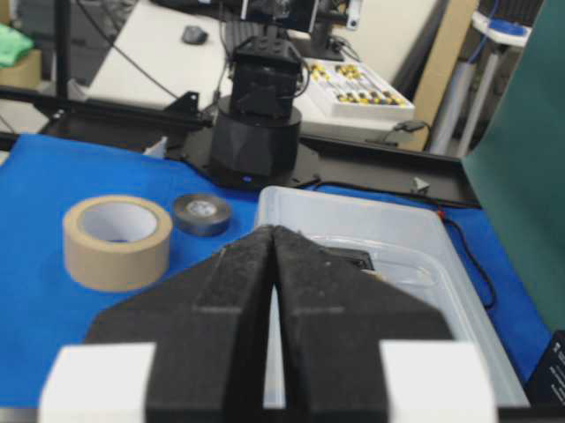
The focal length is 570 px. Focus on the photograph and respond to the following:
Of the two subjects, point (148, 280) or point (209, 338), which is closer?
point (209, 338)

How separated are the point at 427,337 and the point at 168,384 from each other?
3.7cm

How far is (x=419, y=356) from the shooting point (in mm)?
79

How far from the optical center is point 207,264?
11.8 cm

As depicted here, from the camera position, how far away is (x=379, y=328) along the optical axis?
0.084m

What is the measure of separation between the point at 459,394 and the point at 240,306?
3.7 centimetres

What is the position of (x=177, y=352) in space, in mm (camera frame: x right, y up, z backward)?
(-14, -18, -79)

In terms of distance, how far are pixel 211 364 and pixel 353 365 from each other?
19mm

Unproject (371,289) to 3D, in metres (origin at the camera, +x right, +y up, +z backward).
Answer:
(0.016, -0.012, -0.101)

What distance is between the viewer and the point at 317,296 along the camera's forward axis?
3.86 inches

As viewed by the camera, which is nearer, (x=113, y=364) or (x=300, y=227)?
(x=113, y=364)

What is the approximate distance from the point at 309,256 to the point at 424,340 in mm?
47

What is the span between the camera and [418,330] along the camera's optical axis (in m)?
0.083

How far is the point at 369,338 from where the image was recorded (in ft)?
0.267

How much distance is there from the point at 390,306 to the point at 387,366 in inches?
0.62

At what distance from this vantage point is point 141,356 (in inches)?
3.11

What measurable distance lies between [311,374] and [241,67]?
0.632 meters

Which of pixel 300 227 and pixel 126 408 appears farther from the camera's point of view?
pixel 300 227

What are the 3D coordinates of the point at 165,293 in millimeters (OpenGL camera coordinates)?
(-20, -13, -100)

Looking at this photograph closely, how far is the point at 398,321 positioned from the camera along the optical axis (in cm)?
8.6

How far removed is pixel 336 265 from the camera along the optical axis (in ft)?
0.381
